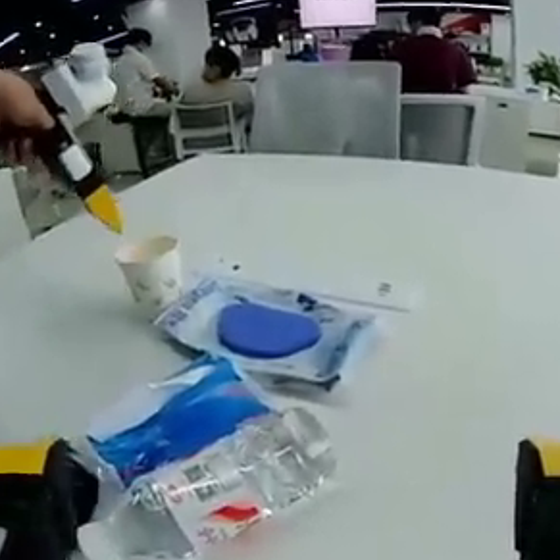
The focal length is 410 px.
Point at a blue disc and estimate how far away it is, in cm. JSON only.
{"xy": [253, 330], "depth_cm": 41.5}
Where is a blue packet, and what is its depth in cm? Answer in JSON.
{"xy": [162, 422], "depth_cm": 28.4}
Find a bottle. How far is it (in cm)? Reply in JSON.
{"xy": [187, 507], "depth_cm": 20.4}
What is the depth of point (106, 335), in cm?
44.7
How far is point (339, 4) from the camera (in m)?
2.739
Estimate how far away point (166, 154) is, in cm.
378.8
